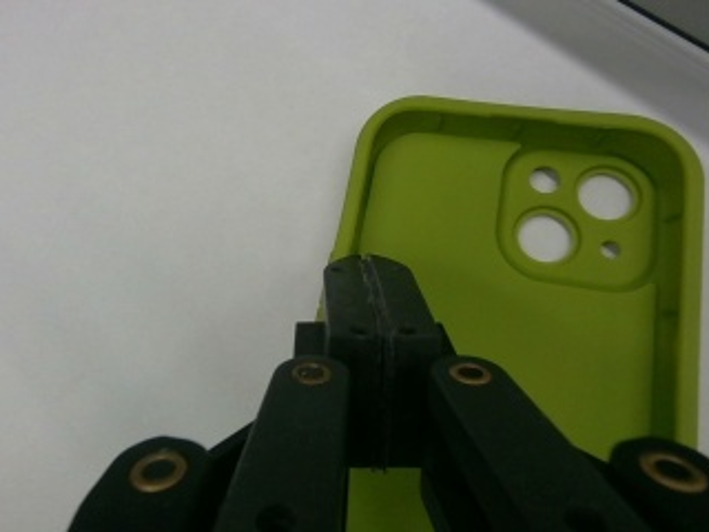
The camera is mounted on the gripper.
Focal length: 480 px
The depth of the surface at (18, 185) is 14.0 cm.
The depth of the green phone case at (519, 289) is 11.2 cm.
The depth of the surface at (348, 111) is 13.6 cm.
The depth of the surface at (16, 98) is 14.9 cm.
